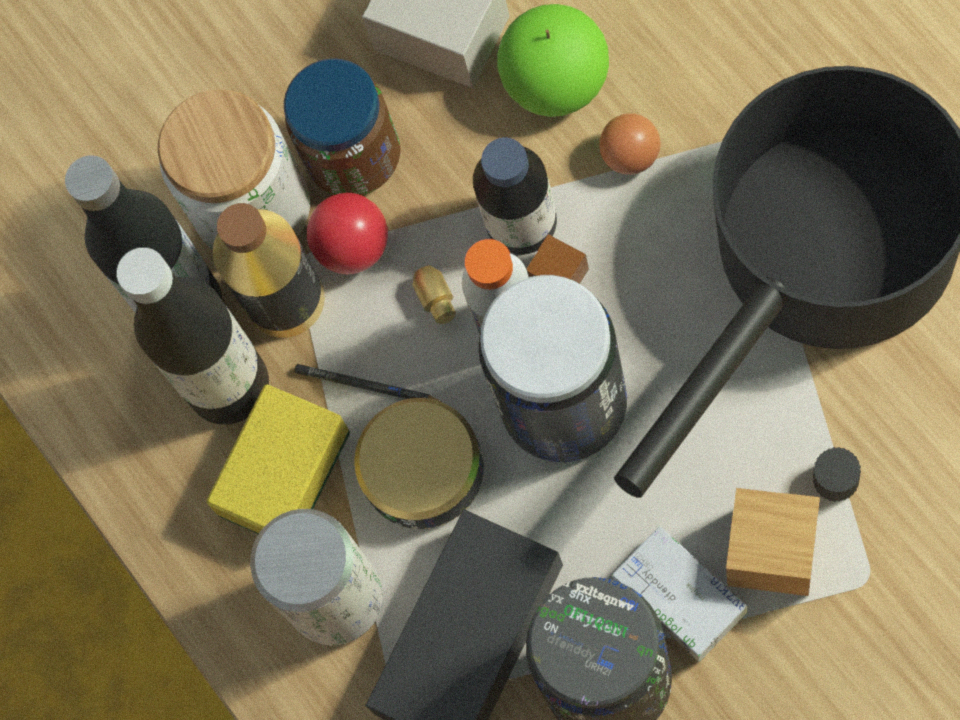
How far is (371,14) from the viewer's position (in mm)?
1580

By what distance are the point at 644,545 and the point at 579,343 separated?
0.164m

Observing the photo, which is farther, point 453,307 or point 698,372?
point 453,307

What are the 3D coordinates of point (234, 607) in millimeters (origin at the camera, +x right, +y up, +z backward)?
(-167, -169, -1517)

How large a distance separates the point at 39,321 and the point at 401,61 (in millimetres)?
323

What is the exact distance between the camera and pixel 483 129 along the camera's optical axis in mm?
1604

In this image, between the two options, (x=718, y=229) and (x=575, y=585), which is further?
(x=718, y=229)

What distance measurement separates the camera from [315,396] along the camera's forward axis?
1.556m

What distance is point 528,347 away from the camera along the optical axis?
139.1 cm

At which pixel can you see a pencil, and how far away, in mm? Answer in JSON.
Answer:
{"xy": [360, 383], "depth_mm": 1547}

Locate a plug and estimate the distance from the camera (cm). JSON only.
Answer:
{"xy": [434, 294], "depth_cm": 154.4}

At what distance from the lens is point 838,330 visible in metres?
1.480

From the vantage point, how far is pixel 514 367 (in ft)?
4.554

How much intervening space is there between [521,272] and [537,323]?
0.075 metres

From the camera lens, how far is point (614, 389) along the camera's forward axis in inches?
56.71

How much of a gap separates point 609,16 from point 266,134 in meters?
0.289

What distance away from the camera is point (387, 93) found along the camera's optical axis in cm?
162.1

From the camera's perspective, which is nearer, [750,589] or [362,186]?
[750,589]

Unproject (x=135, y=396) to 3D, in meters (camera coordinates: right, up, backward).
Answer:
(-0.243, -0.026, -1.572)
